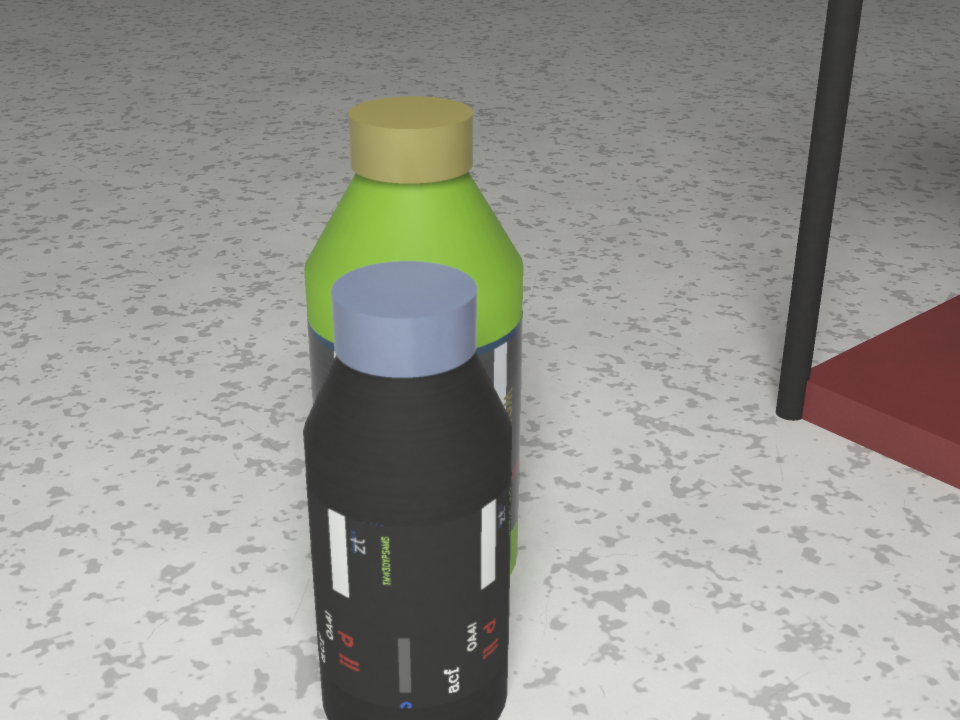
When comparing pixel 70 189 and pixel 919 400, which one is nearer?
pixel 919 400

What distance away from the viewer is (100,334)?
1.573 ft

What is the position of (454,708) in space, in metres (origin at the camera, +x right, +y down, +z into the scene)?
(-0.006, 0.079, 0.274)

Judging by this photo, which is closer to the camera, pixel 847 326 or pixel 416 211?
pixel 416 211

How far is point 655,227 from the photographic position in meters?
0.59

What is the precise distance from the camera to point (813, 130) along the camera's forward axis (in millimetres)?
378

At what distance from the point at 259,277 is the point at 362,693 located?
0.29 metres

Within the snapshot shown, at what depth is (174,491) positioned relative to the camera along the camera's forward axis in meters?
0.38

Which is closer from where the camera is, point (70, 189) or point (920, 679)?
point (920, 679)

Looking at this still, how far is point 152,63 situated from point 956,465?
695mm

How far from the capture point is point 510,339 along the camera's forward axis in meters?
0.30

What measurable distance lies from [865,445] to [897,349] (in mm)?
51

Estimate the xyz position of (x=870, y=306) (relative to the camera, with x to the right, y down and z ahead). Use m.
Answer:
(0.163, -0.022, 0.506)

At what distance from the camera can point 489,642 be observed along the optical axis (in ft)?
0.90

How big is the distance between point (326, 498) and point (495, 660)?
0.06 metres

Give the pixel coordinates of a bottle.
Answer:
[409, 503]

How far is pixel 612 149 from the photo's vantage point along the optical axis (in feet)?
2.31

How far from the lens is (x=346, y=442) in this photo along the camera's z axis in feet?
0.81
